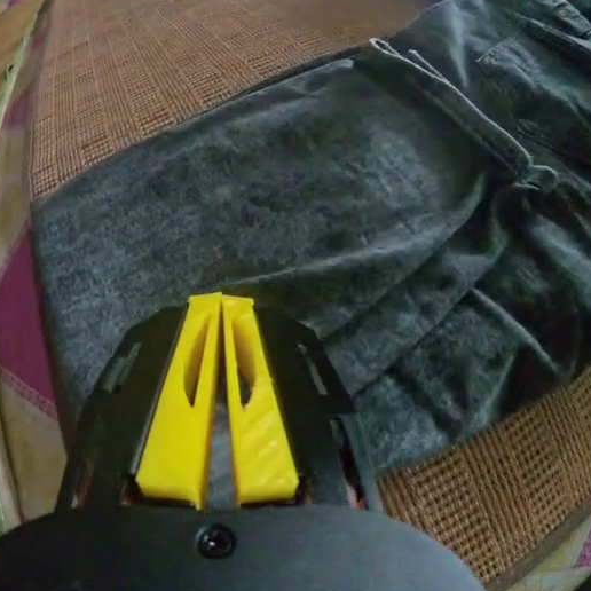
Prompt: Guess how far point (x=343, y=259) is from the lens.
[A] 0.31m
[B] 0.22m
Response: B

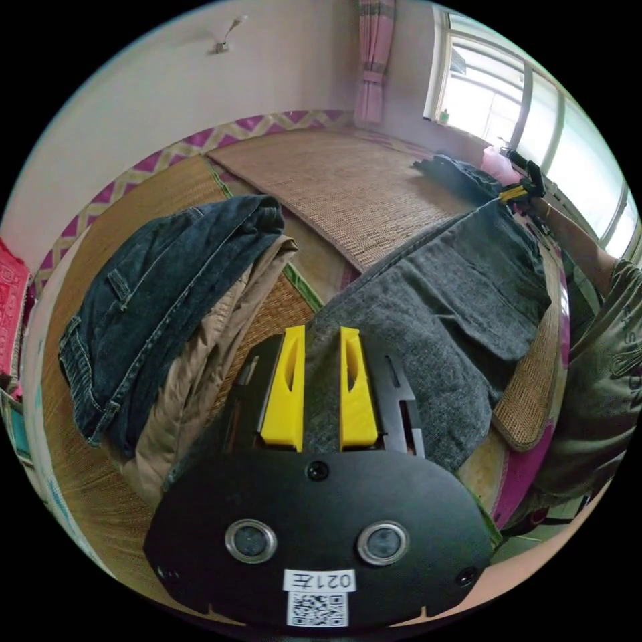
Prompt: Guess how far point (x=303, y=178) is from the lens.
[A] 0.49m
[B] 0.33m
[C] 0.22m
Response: A

